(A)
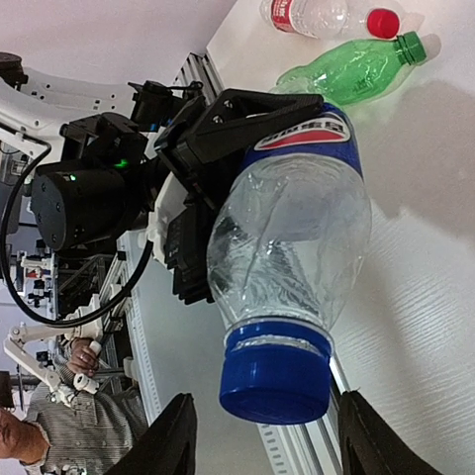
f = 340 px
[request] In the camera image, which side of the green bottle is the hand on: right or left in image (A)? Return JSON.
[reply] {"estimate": "left"}
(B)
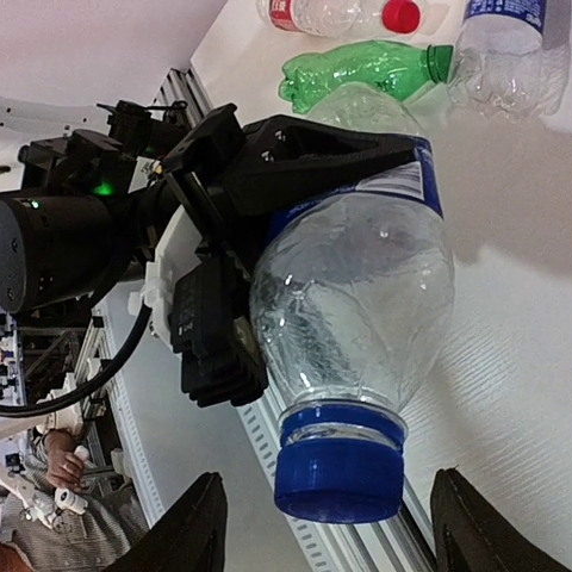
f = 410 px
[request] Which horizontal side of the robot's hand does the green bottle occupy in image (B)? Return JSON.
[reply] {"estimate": "right"}
